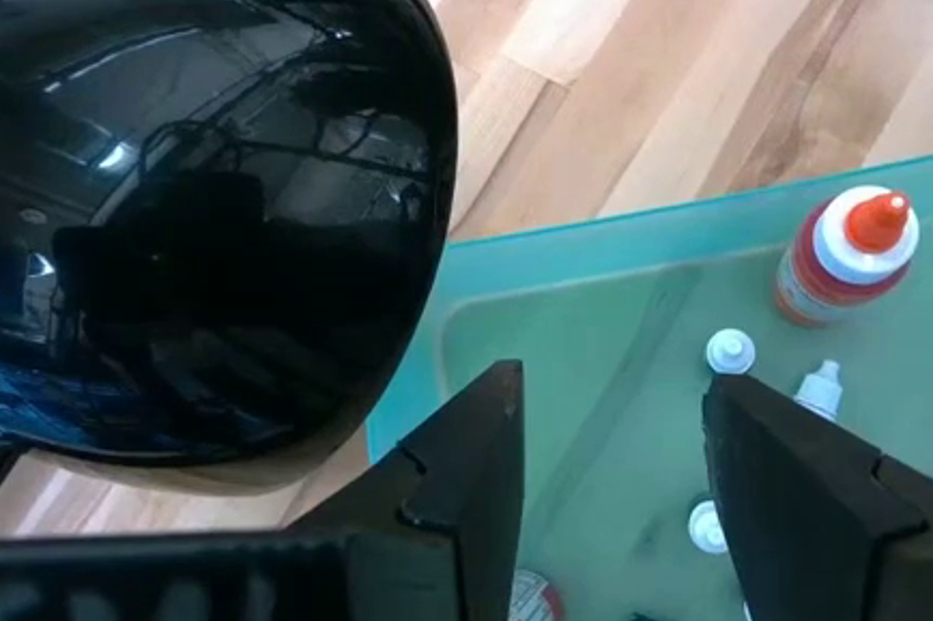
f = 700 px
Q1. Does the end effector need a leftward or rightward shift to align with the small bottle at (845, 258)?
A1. Right.

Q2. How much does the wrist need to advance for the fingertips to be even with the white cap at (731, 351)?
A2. 142 millimeters.

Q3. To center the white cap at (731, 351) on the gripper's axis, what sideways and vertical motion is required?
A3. Right 55 millimeters, down 62 millimeters.

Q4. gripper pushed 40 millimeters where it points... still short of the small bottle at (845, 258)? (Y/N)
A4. Y.

